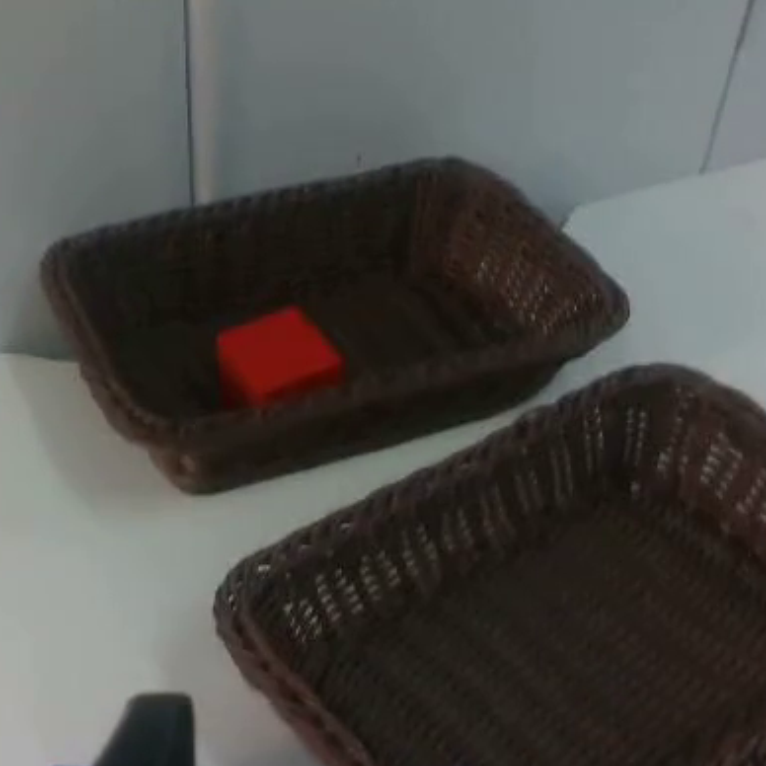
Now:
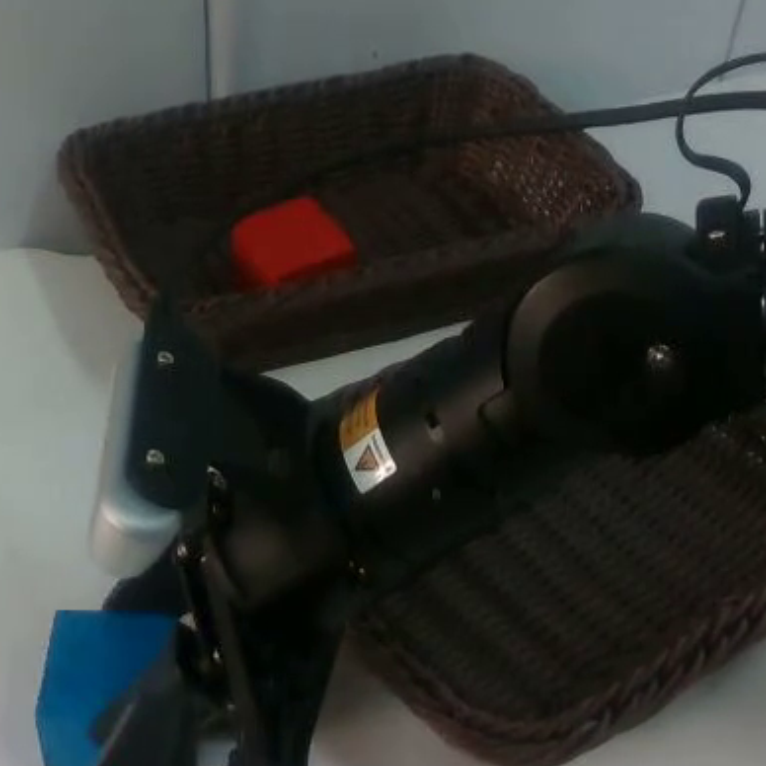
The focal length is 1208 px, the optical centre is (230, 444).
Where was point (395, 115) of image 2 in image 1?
[379, 218]
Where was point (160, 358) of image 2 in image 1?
moved
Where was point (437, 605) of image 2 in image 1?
[434, 740]
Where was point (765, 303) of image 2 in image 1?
moved
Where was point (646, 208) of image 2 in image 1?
[631, 307]
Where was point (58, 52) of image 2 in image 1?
[41, 165]
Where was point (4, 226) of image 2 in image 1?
out of view
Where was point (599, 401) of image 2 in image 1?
moved
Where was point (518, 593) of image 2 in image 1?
[517, 725]
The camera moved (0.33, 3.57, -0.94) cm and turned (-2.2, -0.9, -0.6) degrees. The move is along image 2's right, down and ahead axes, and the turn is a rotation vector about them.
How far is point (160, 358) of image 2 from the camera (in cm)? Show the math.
Match in image 1: it moved, so can't triangulate
Depth by eye ≈ 37.5 cm
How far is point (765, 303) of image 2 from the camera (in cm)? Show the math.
Match in image 1: it moved, so can't triangulate
Depth by eye ≈ 31.4 cm
